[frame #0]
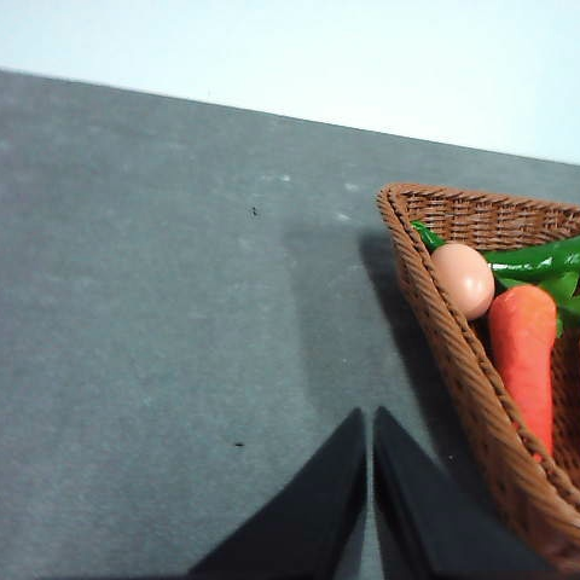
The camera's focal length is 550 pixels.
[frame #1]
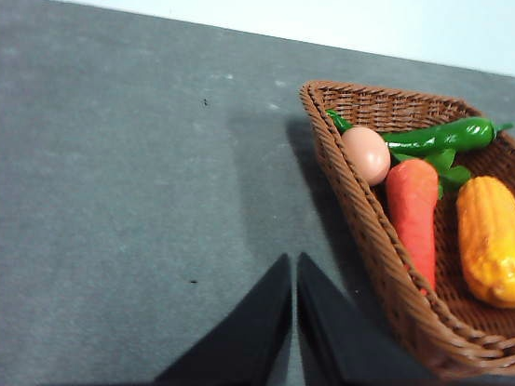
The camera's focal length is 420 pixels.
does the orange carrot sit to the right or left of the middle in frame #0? Right
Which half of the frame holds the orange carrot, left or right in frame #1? Right
